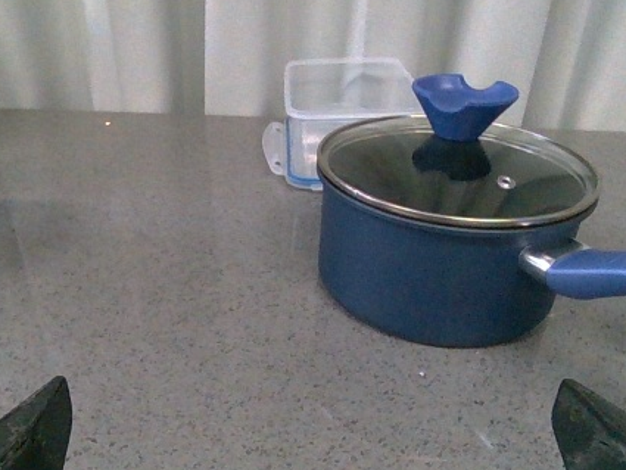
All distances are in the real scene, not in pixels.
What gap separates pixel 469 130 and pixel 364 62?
38.6cm

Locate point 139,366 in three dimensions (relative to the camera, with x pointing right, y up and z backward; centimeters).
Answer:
(-9.8, -7.4, -32.1)

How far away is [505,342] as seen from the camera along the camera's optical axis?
360 millimetres

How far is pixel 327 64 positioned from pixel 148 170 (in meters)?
0.262

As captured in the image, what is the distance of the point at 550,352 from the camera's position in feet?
1.164

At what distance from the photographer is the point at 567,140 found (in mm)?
720

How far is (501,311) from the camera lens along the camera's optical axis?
0.338 metres

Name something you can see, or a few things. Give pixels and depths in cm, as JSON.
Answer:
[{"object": "dark navy pot", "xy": [452, 232], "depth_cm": 30.7}]

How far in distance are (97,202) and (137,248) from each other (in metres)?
0.098

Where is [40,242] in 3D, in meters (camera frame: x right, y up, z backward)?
(-0.213, -0.005, -0.439)

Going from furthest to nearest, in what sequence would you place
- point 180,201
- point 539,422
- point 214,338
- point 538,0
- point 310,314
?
1. point 538,0
2. point 180,201
3. point 310,314
4. point 214,338
5. point 539,422

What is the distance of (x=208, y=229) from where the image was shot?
0.471m

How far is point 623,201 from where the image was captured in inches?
22.39

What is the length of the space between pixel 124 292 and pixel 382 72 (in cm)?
45.1

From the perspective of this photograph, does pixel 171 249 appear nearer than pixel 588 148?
Yes

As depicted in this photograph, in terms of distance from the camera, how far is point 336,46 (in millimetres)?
715

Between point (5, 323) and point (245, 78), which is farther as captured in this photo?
point (245, 78)

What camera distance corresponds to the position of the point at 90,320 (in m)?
0.355
